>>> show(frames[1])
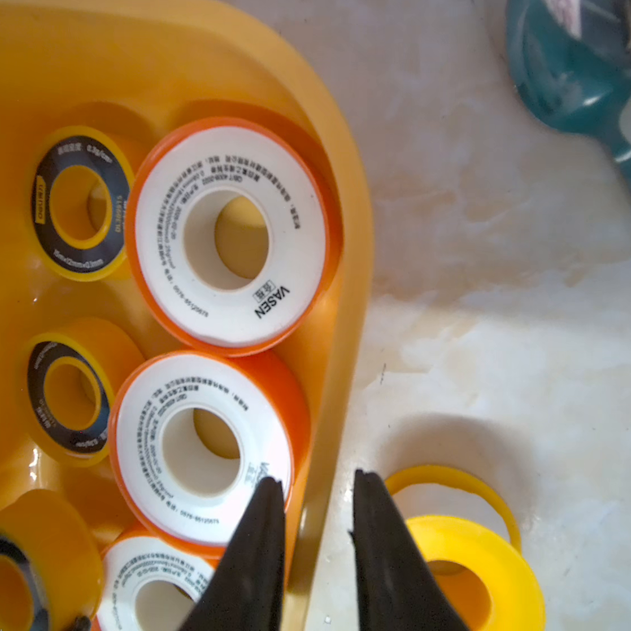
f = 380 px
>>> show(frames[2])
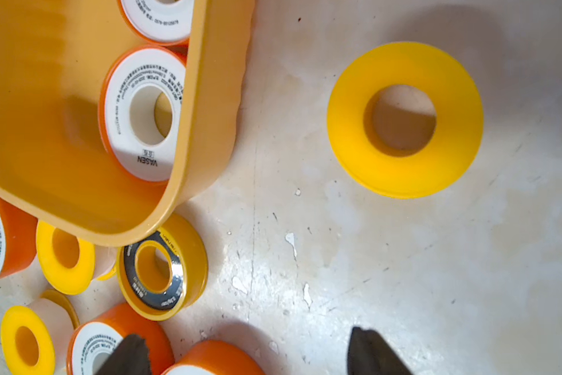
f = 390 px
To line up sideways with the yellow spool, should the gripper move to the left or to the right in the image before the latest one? left
